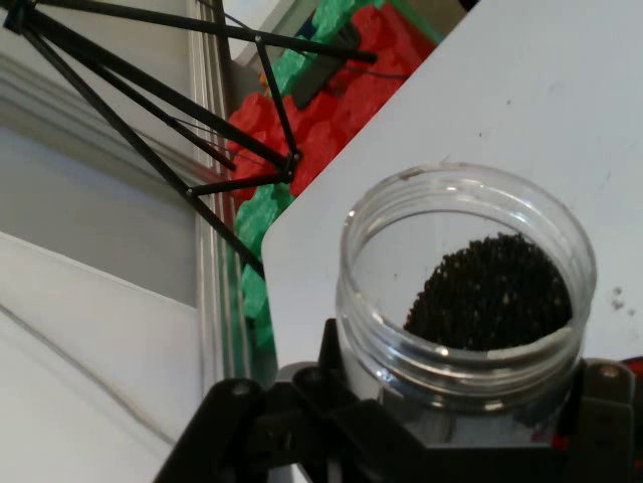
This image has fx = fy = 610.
Prompt: Give the depth of the spot at pixel 74,106 relative to the camera. Measure in m. Roughly is fine.
Response: about 1.00 metres

Prompt: Give the depth of the spot at pixel 274,26 relative to the camera. Measure in m. Roughly is fine.
Response: about 1.23 metres

Prompt: Give the depth of the spot at pixel 23,306 relative to the camera. Measure in m. Roughly is fine.
Response: about 0.77 metres

Prompt: Give the depth of the spot at pixel 56,134 relative to the camera. Measure in m. Roughly is fine.
Response: about 1.01 metres

